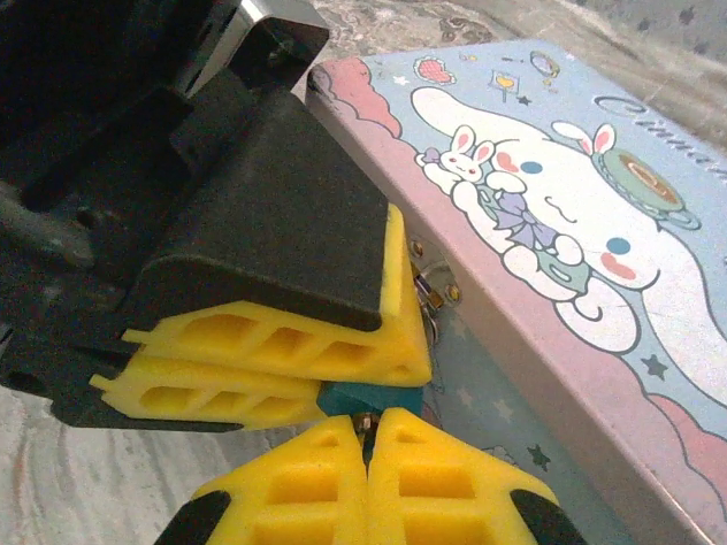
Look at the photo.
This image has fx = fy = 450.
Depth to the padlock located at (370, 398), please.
approx. 9.5 centimeters
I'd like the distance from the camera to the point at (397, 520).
approx. 5.7 centimeters
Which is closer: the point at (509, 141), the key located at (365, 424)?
the key located at (365, 424)
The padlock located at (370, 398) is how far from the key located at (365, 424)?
approx. 0.8 centimeters
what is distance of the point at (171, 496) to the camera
approx. 14.8 centimeters
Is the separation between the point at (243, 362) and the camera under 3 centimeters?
no
